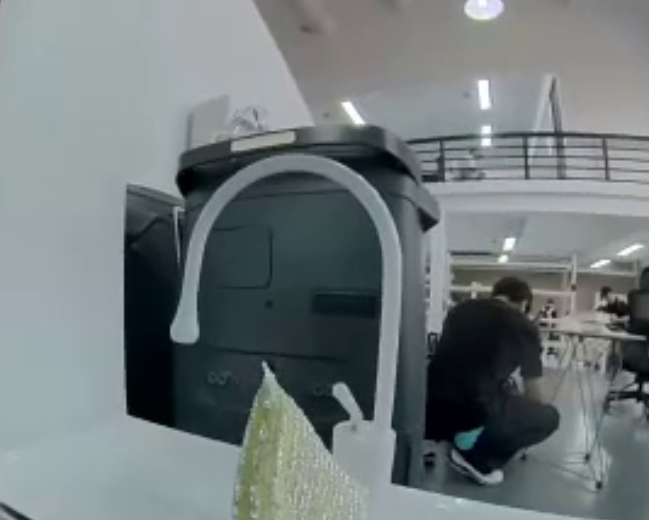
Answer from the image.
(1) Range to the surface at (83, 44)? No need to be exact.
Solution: 56 centimeters.
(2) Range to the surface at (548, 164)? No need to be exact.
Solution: 527 centimeters.
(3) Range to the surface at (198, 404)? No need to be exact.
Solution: 72 centimeters.
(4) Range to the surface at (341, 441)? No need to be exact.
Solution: 29 centimeters.
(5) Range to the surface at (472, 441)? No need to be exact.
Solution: 146 centimeters.
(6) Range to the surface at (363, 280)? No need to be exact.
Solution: 67 centimeters.
